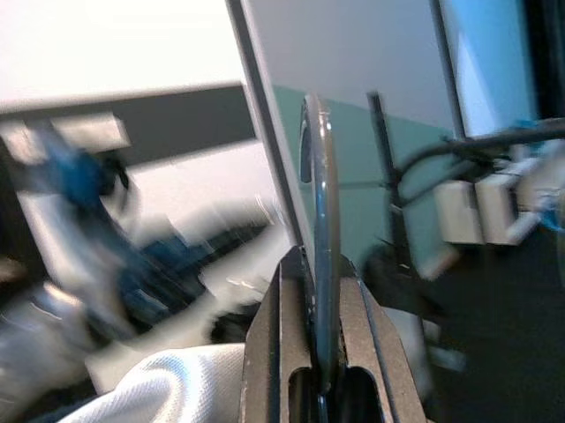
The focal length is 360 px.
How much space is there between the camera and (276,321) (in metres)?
0.07

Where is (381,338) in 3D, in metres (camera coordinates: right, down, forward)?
(0.019, 0.026, 0.070)

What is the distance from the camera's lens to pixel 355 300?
0.254 ft

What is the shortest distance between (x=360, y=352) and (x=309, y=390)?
0.01 m

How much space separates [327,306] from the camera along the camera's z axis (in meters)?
0.06

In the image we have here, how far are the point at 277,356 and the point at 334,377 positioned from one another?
11mm

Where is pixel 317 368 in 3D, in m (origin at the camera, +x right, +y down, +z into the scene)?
(0.006, 0.031, 0.067)

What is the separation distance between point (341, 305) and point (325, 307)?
0.041 feet

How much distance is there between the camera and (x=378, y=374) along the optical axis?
0.06 meters

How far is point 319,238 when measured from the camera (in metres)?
0.07

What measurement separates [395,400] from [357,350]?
10 millimetres

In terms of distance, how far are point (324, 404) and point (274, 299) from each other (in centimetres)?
2.4

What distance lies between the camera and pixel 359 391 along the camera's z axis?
0.07 metres

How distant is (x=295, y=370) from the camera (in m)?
0.07

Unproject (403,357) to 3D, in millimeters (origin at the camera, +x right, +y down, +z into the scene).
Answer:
(23, 29, 68)

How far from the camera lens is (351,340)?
0.224ft

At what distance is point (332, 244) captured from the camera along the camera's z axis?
65 mm
